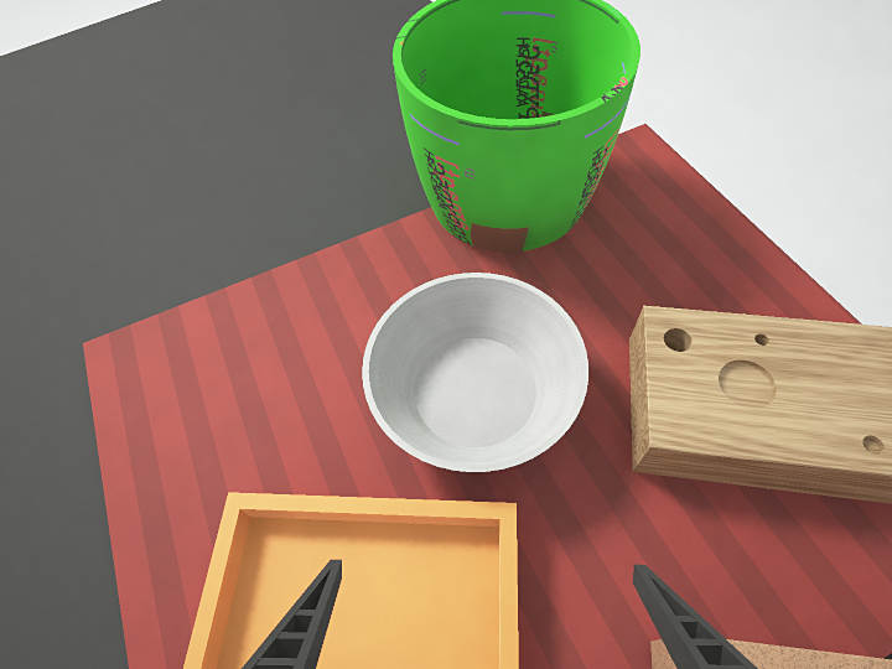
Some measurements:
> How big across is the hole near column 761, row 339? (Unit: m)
0.007
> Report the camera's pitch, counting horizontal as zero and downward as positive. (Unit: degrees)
58
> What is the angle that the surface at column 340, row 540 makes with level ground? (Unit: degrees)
0
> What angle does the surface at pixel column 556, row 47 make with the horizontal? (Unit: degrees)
86
